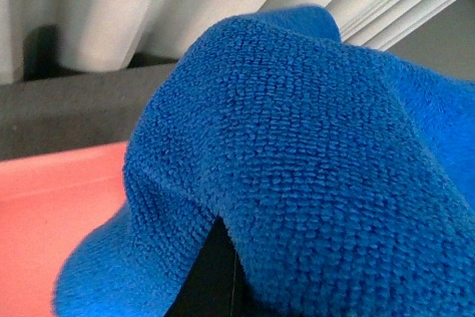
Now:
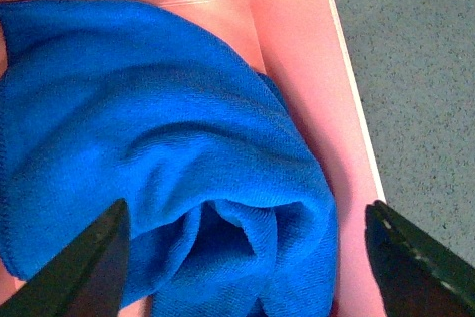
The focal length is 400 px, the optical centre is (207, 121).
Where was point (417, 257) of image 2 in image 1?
on the gripper
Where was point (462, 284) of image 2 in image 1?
on the gripper
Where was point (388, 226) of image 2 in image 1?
on the gripper
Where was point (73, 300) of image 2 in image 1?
on the gripper
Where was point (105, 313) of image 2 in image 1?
on the gripper
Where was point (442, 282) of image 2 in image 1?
on the gripper
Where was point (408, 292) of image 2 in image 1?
on the gripper
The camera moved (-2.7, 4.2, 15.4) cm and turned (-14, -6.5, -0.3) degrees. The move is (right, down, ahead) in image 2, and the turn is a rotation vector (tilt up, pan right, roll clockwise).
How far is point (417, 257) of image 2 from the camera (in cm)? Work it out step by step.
Same point in image 1: it moves with the camera, so can't triangulate
Estimated depth: about 7.7 cm
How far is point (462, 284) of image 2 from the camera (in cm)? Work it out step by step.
Same point in image 1: it moves with the camera, so can't triangulate
Estimated depth: about 6.9 cm
